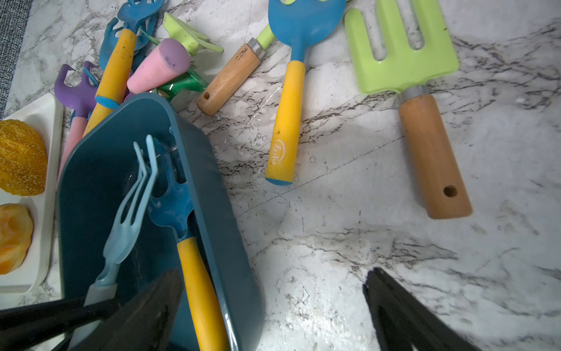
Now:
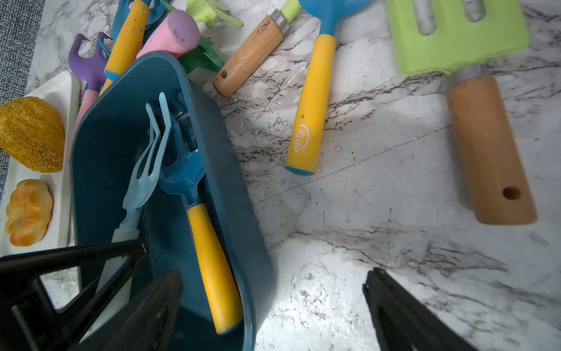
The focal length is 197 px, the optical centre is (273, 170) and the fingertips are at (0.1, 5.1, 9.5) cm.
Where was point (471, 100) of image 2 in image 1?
[415, 115]
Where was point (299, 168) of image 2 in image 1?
[277, 179]
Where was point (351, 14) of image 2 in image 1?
[317, 42]
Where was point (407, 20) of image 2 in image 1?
[363, 47]
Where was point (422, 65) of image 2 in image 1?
[377, 86]
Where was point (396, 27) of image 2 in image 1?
[355, 53]
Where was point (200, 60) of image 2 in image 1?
[186, 82]
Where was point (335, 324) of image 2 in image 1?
[318, 322]
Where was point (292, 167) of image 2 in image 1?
[272, 178]
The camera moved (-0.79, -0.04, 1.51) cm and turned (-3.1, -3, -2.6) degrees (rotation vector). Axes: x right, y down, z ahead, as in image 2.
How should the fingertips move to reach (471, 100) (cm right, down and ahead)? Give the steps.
In image 1: (415, 115)
Lens distortion: small
Corrected for the turn = (415, 115) rotated by (3.1, 3, 2.6) degrees = (437, 108)
Shift in x = 437 - 471 = -34 px
Pixels from centre = 437 - 273 = 164 px
Depth = (focal length * move right - pixels from centre * move ahead) / shift = (197 * (-0.79) - 164 * 1.51) / (-34) = (-155.63 - 247.64) / (-34) = -403.27 / (-34) = 11.9 cm
Right of the camera ~ 12.0 cm
Down from the camera ~ -3.9 cm
Offset = (right, down, depth) - fingertips = (12.0, -3.9, 11.9) - (0.1, 5.1, 9.5) = (11.9, -9.0, 2.4) cm
If I closed now, would that point be between the fingertips? no
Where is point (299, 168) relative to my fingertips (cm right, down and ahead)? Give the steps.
In image 1: (277, 179)
Lens distortion: small
Corrected for the turn = (277, 179) rotated by (3.1, 3, 2.6) degrees = (287, 169)
Shift in x = 287 - 299 = -12 px
Pixels from centre = 287 - 273 = 14 px
Depth = (focal length * move right - pixels from centre * move ahead) / shift = (197 * (-0.79) - 14 * 1.51) / (-12) = (-155.63 - 21.14) / (-12) = -176.77 / (-12) = 14.7 cm
Right of the camera = (x - centre x) * depth / focal length = (299 - 273) * 14.7 / 197 = 1.9 cm
Down from the camera = (y - centre y) * depth / focal length = (168 - 170) * 14.7 / 197 = -0.1 cm
Offset = (right, down, depth) - fingertips = (1.9, -0.1, 14.7) - (0.1, 5.1, 9.5) = (1.8, -5.2, 5.2) cm
If I closed now, would that point be between the fingertips? no
